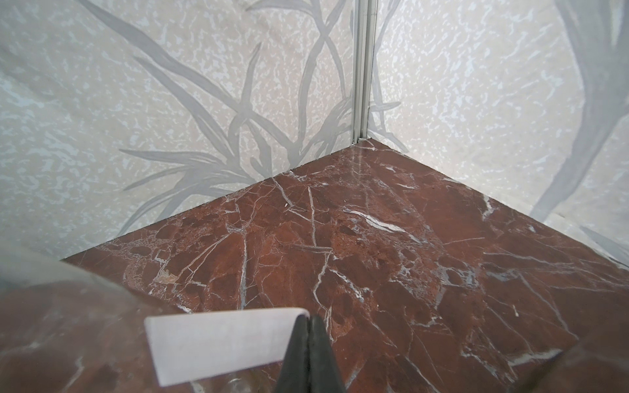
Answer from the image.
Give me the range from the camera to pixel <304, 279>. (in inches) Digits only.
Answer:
11.3
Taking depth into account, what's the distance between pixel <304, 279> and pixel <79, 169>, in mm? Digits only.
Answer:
407
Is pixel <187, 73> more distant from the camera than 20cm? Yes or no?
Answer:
yes
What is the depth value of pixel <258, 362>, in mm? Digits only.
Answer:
107
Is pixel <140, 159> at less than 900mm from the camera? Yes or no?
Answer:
yes
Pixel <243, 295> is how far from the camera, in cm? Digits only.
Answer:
27.7
